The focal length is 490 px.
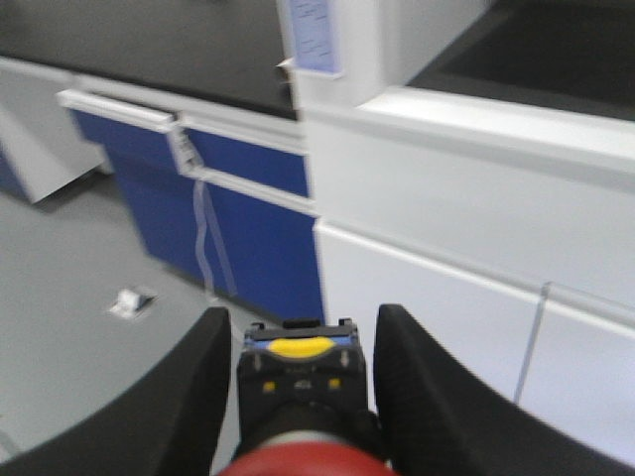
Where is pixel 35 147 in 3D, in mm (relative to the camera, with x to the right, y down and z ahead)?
(-1070, -277, 1962)

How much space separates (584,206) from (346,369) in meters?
0.529

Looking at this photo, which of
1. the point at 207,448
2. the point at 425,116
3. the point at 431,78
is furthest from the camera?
the point at 431,78

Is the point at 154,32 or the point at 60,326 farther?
the point at 60,326

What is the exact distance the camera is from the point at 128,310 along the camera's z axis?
158.1cm

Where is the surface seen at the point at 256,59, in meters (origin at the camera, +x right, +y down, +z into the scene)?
(-0.105, -0.341, 1.061)

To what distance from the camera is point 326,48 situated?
595 millimetres

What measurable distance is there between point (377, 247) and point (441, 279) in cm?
10.7

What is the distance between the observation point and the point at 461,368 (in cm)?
9.0

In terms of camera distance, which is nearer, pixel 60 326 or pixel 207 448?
pixel 207 448

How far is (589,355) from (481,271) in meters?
0.174

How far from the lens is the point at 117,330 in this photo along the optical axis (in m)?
1.521

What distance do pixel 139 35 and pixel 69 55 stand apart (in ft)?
0.601

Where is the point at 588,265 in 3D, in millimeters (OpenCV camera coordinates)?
(335, 57, 583)

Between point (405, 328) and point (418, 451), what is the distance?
2.5 cm

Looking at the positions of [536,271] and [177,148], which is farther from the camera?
[177,148]

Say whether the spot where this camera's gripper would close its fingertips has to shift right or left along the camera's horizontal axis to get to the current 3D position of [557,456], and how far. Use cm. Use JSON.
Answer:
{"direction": "right", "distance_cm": 3.2}

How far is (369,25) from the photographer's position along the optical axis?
0.570 m

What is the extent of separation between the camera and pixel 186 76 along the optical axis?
3.411 ft

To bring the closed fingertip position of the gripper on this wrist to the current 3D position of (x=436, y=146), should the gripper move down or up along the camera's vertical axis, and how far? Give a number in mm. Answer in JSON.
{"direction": "up", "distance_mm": 117}

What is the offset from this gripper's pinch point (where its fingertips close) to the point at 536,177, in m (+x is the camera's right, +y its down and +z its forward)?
(0.258, -0.075, 0.432)

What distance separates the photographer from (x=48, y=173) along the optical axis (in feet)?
6.694

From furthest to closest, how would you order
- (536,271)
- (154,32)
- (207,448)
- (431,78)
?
1. (154,32)
2. (431,78)
3. (536,271)
4. (207,448)

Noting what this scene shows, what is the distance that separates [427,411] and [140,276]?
68.55 inches

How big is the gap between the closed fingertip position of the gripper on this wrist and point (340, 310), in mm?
829

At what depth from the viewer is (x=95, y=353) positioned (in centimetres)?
146.1

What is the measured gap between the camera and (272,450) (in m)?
0.083
